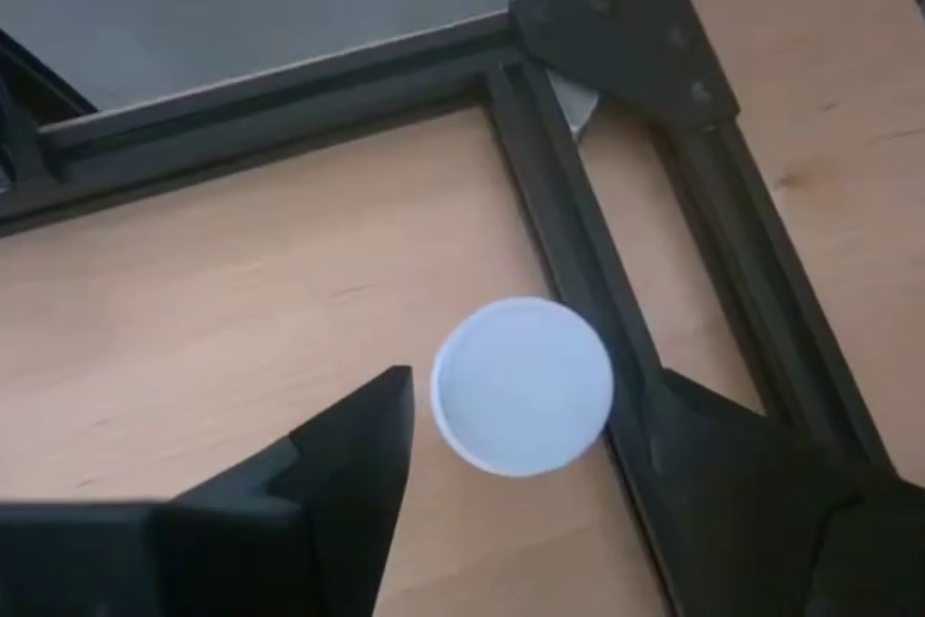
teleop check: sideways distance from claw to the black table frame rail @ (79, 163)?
Left 0.137m.
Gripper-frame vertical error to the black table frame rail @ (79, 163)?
Up 0.037m.
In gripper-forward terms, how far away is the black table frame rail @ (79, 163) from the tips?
0.082m.
